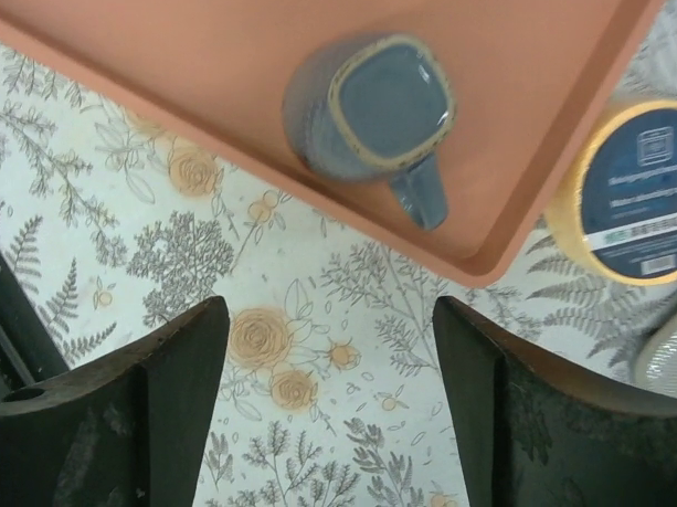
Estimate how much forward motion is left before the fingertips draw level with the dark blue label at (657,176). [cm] 11.5 cm along the approach axis.
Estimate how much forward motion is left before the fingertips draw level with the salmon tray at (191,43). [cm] 14.6 cm along the approach axis.
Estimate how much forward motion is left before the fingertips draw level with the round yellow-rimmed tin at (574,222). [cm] 9.7 cm along the approach axis.
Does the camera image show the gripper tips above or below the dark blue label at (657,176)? The gripper tips appear below the dark blue label at (657,176) in the camera image.
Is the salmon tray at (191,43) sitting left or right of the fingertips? I'd say left.
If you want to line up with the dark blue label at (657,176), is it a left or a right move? Confirmed: right.
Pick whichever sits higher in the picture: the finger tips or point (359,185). Point (359,185) is higher in the picture.
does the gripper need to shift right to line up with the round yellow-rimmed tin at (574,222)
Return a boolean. true
